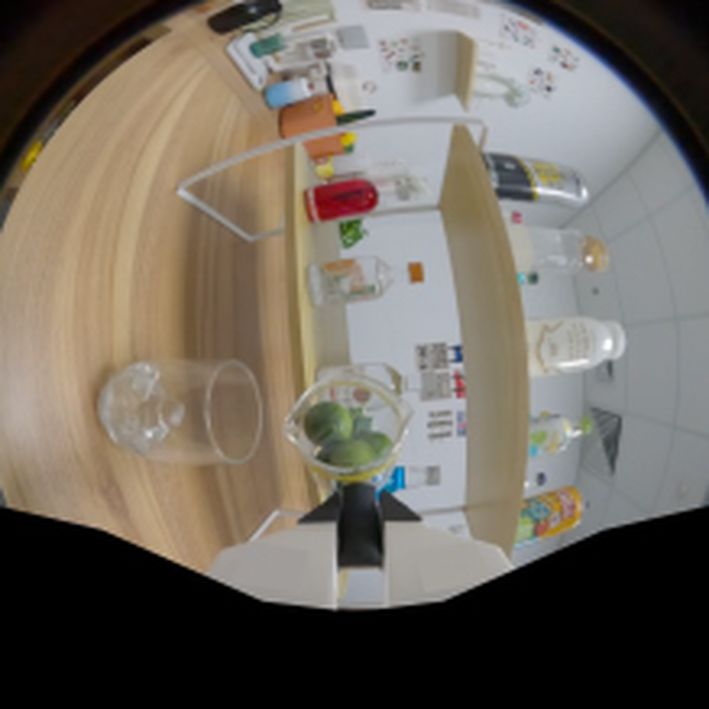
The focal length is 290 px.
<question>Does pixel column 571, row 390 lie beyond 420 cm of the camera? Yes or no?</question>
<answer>no</answer>
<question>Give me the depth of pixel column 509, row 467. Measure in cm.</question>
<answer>19.9 cm or so.</answer>
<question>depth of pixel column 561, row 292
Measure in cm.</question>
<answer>Maybe 180.1 cm.</answer>
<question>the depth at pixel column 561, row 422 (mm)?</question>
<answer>It's 202 mm away.</answer>
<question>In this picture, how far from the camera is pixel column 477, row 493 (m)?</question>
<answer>Approximately 0.302 m.</answer>
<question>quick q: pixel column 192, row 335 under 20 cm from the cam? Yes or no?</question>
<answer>no</answer>
